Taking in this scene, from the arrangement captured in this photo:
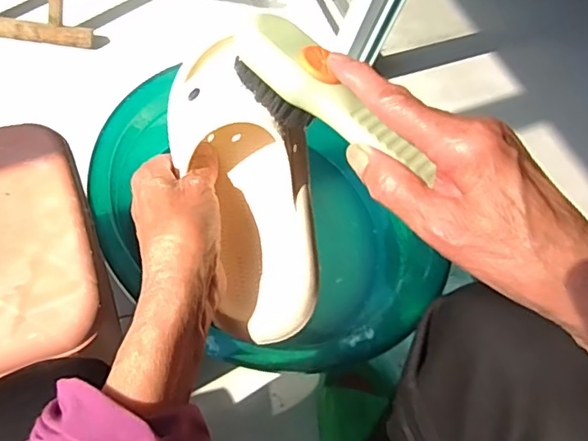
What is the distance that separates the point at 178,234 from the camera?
0.920ft

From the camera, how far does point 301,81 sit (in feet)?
0.934

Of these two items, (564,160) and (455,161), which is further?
(564,160)

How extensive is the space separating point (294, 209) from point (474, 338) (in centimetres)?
14.7

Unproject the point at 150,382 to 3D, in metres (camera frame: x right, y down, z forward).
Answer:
(-0.068, 0.074, 0.252)

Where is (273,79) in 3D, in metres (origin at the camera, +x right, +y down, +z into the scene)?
(-0.012, -0.078, 0.290)

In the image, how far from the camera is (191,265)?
0.276 meters

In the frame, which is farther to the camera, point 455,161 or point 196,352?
point 196,352

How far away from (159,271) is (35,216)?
0.807ft

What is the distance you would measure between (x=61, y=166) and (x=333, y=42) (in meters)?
0.663

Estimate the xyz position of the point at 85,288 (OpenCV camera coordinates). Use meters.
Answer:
(-0.176, 0.058, 0.438)

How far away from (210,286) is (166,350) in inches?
1.76

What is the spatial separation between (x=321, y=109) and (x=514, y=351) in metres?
0.200

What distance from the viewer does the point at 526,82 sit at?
90.05 inches

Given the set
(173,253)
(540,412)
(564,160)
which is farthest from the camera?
(564,160)

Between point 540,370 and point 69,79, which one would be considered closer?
point 540,370

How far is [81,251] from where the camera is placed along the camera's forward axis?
453 millimetres

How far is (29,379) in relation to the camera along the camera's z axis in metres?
0.284

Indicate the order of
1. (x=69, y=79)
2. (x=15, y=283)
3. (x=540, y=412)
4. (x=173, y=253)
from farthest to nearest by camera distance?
1. (x=69, y=79)
2. (x=15, y=283)
3. (x=540, y=412)
4. (x=173, y=253)

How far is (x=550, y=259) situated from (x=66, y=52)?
0.922 meters

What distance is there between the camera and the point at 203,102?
0.330 metres

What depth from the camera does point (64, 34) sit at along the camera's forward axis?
921 mm

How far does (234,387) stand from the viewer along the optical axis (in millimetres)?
731
